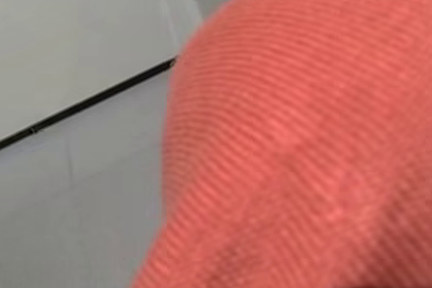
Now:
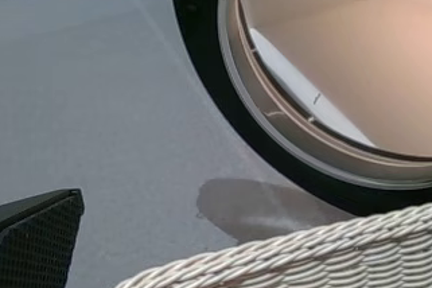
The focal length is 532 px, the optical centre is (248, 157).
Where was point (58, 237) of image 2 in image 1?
on the gripper
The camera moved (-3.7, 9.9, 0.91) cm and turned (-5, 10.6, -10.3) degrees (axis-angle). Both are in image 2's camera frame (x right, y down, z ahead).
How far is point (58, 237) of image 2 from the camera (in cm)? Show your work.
Same point in image 1: it moves with the camera, so can't triangulate
Depth by eye ≈ 10.1 cm
